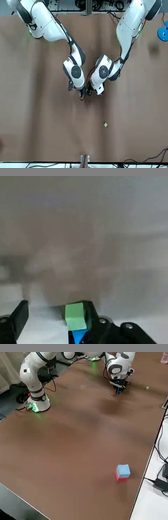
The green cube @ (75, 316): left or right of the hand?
right
